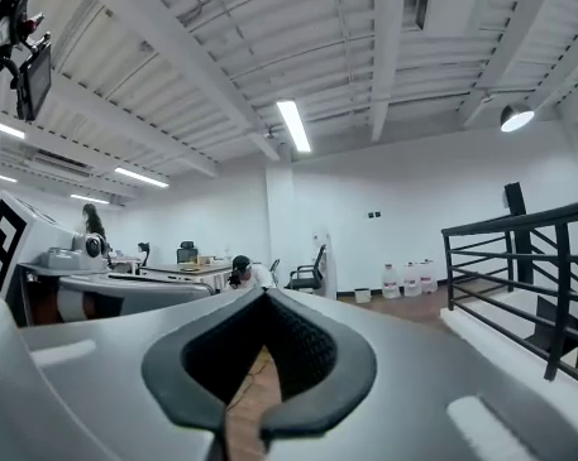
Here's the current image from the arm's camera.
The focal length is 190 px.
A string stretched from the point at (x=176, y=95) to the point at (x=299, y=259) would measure 9.7 ft.
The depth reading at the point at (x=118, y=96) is 4.6 ft.
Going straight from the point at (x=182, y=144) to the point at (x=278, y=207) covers 6.6 ft.
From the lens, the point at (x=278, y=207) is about 10.6 ft away.
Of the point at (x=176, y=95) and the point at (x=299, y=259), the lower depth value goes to the point at (x=176, y=95).
